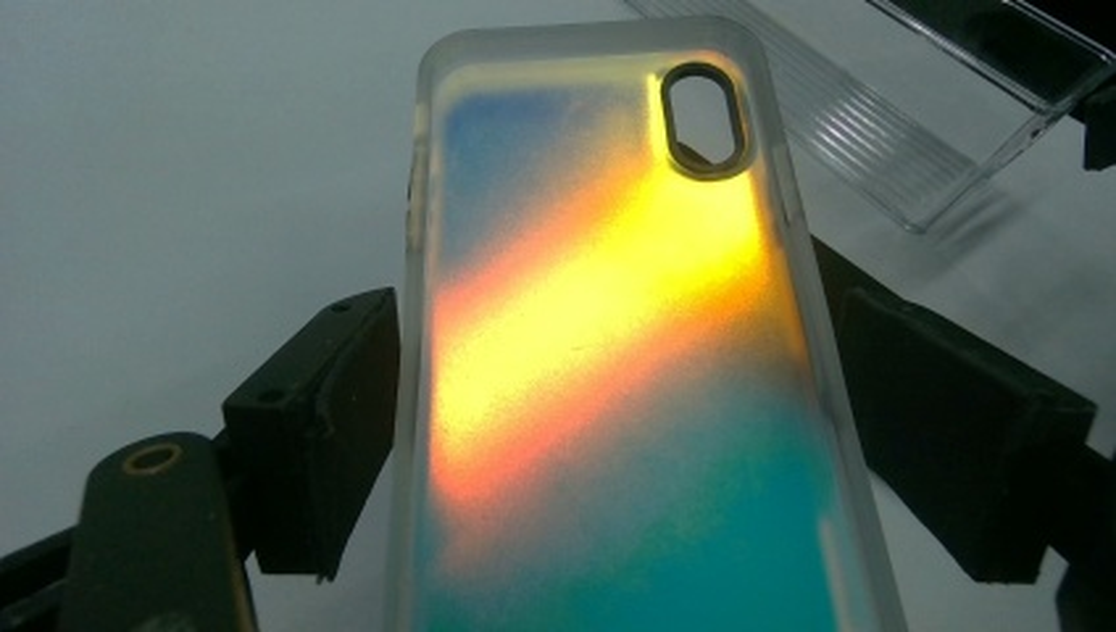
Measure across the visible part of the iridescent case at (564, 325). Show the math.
Real size ≈ 6.5 cm
Edges: (404, 325), (827, 325)
Apparent size = 827 - 404 = 423 px
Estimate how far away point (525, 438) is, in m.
0.08
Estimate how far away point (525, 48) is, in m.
0.11
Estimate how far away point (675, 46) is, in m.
0.11
